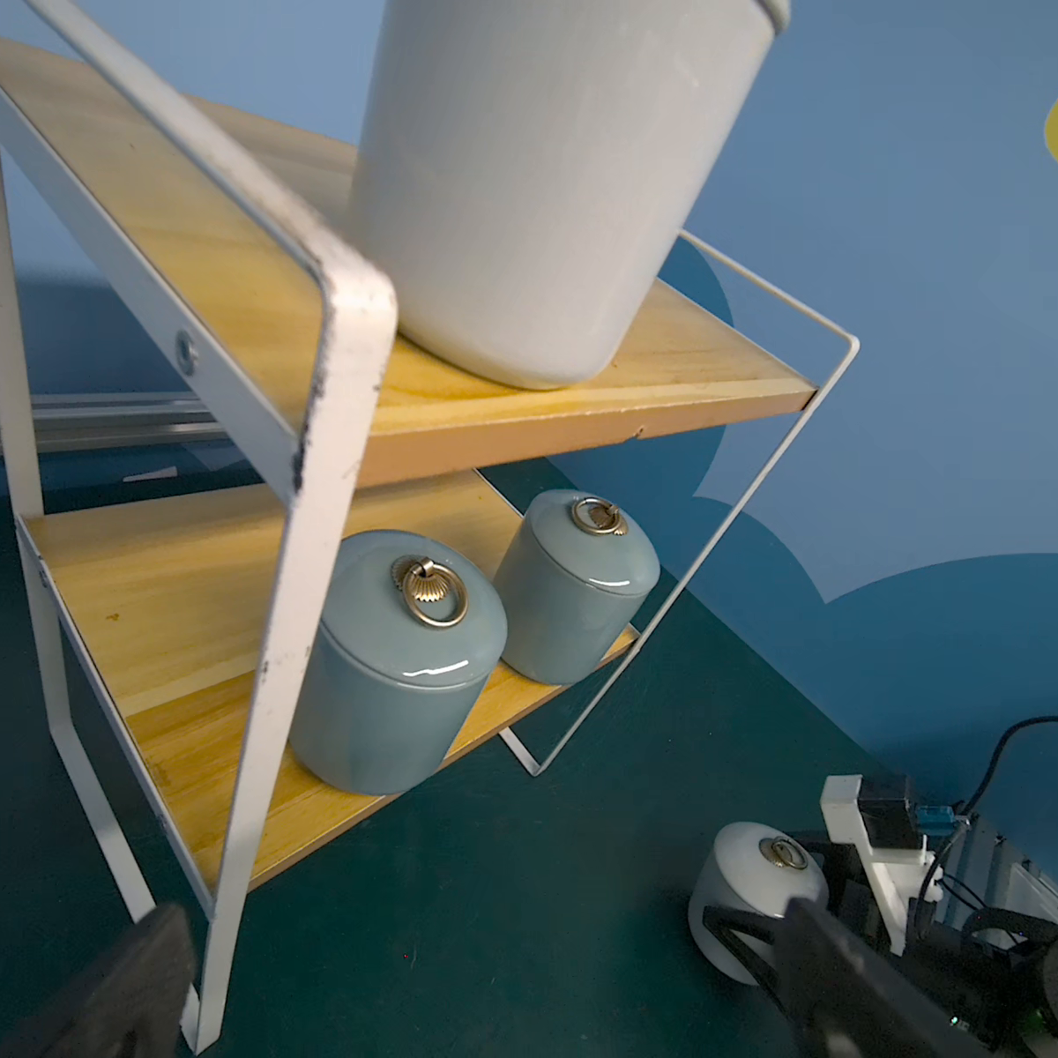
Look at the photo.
Guess how far the grey-blue tea canister at column 577, row 570 is from the lens. Use inches.
Answer: 10.7
Looking at the picture, what's the actual width of the grey-blue tea canister at column 577, row 570 (inches)?
Answer: 2.7
Between the shelf leg at column 519, row 747 and the grey-blue tea canister at column 577, row 570, what's the distance (inches)?
Answer: 9.9
